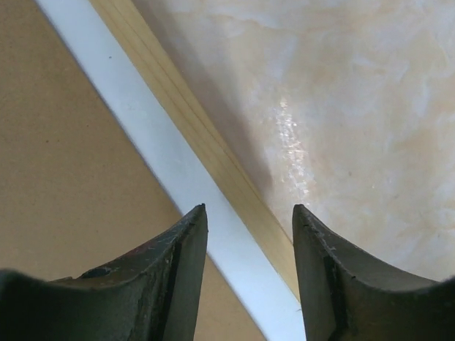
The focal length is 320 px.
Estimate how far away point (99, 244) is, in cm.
17.2
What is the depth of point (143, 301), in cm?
6.3
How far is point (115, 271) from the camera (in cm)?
7.3
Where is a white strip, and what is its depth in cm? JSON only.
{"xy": [259, 286], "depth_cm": 19.2}
